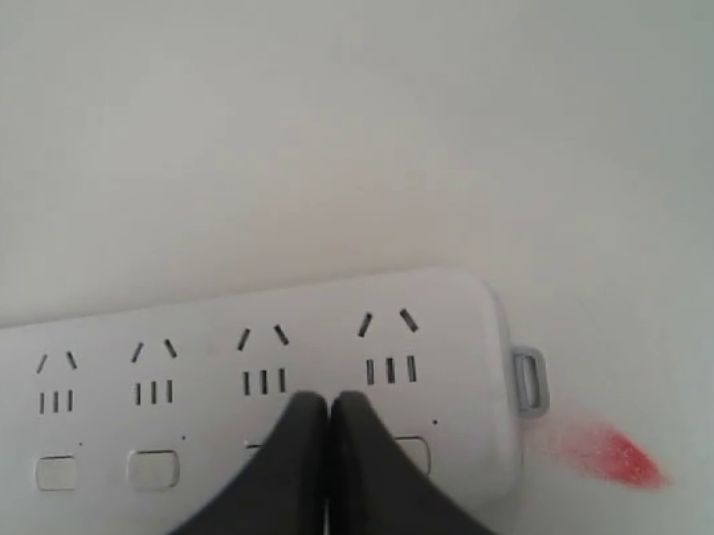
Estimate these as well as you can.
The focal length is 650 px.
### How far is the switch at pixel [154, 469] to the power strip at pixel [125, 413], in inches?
About 0.9 inches.

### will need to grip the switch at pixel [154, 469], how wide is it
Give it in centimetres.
About 1.2 centimetres.

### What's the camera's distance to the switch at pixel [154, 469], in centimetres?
About 21.7 centimetres.

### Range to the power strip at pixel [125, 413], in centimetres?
About 22.5 centimetres.

